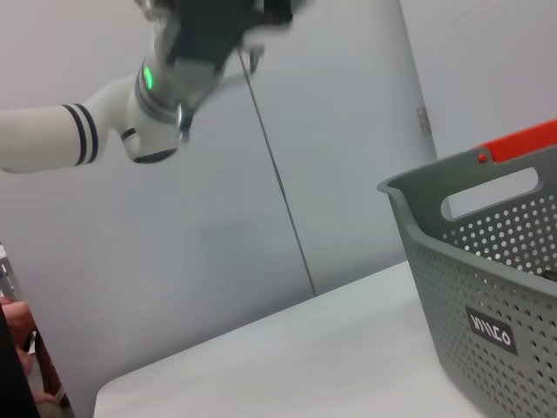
[INFO] estimated depth of the spot at x=92, y=363: 79.6 centimetres
[INFO] the spot at x=271, y=273 to the spot at x=20, y=191 dist: 38.8 centimetres
[INFO] the spot at x=271, y=273 distance from lens: 84.6 centimetres
[INFO] distance from camera to the spot at x=479, y=39: 69.2 centimetres
[INFO] relative depth the spot at x=20, y=191 wrt the spot at x=375, y=389: 22.5 centimetres
[INFO] depth of the spot at x=255, y=146: 81.6 centimetres
[INFO] true distance the spot at x=375, y=389 to the spot at x=43, y=197: 53.2 centimetres
